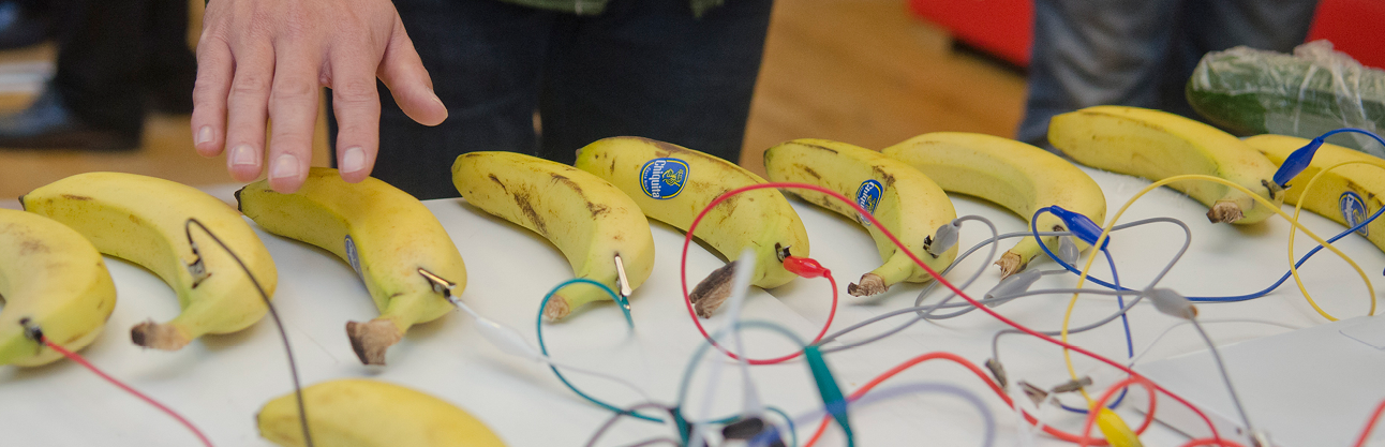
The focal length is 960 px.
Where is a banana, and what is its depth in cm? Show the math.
Location: (167, 248)
Opposite edges: (55, 181), (265, 312)
Size in the image = sqrt((265 - 55)^2 + (312 - 181)^2) = 248 px
Actual size: about 16.0 cm
Depth = focal length * actual size / size in the image = 960 * 16.0 / 248 = 61.9 cm
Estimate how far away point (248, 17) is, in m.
0.665
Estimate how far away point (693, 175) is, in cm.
76.0
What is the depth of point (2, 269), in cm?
57.3
